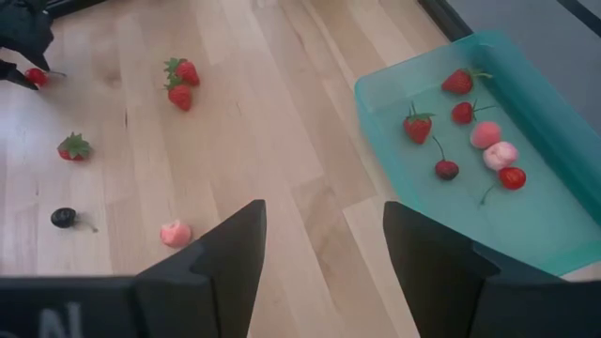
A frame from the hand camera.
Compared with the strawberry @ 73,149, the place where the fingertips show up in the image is lower.
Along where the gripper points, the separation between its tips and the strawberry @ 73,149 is 0.296 m.
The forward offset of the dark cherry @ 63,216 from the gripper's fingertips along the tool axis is 0.237 m.
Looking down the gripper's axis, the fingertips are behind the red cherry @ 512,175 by 0.211 m.
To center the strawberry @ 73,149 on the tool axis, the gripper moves 0.318 m left and 0.066 m down.
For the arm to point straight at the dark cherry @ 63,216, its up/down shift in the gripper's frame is 0.135 m down.
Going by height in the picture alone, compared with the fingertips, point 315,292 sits lower.
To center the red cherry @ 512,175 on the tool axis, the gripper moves 0.221 m right and 0.068 m down.
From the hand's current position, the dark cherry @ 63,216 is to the left.
